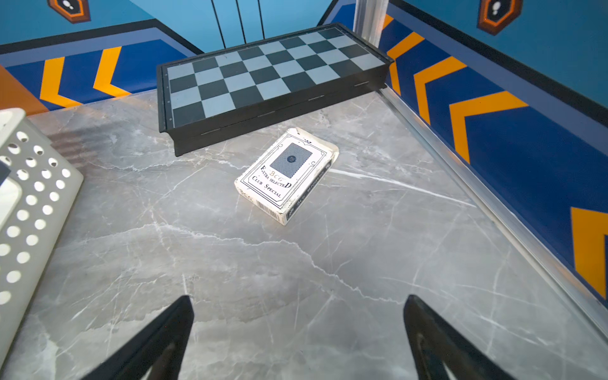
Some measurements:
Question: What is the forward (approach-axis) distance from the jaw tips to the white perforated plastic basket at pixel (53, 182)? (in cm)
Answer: The white perforated plastic basket at pixel (53, 182): 12.4 centimetres.

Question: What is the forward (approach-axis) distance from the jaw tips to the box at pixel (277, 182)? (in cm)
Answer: The box at pixel (277, 182): 13.1 centimetres.

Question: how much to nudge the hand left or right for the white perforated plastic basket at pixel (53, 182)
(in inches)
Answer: Something like 9.5 inches to the left.

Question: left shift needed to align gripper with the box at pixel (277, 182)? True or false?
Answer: true

